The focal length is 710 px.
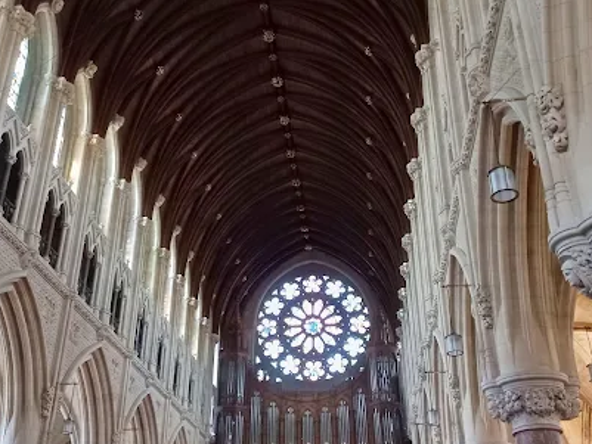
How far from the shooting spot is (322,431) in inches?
1234

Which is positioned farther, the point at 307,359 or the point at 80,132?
the point at 307,359

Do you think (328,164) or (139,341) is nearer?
(139,341)

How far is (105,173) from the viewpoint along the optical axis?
2062 centimetres

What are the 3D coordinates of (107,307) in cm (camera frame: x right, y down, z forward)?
(-504, 229, 1884)

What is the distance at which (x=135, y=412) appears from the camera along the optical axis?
2151 centimetres

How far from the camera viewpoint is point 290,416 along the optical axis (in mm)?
31786

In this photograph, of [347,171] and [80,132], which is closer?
[80,132]

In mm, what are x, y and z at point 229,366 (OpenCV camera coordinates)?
(-3107, 6772, 33061)

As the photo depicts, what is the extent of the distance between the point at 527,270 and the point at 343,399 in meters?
23.4

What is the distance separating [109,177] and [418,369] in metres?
11.1

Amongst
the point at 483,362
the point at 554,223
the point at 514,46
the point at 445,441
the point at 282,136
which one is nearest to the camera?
the point at 554,223

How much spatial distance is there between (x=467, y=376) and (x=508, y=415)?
402 cm

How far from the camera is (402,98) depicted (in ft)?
72.1

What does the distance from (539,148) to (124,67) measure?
53.3 ft

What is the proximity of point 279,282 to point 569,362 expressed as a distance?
27.4 meters

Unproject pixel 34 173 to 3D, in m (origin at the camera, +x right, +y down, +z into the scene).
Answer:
(-5.76, -1.07, 15.66)

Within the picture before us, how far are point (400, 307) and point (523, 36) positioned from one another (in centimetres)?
2361

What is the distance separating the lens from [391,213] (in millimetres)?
27604

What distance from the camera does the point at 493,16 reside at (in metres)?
9.34

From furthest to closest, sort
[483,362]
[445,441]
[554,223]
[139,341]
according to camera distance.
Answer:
[139,341]
[445,441]
[483,362]
[554,223]

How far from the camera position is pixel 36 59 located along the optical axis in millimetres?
17115

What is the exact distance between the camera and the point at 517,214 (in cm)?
998
